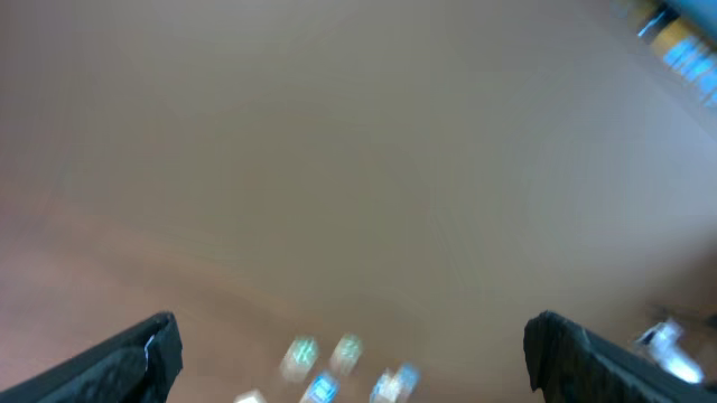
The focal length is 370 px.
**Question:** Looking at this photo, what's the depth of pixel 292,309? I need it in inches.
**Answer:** The camera is separated from pixel 292,309 by 26.3 inches.

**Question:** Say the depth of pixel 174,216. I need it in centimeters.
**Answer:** In camera coordinates, pixel 174,216 has a depth of 59.2 centimeters.

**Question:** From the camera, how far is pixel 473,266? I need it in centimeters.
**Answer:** Pixel 473,266 appears at a camera distance of 71.4 centimeters.

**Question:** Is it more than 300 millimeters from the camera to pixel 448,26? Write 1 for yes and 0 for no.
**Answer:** 1

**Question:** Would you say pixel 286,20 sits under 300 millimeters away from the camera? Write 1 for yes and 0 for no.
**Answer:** 0

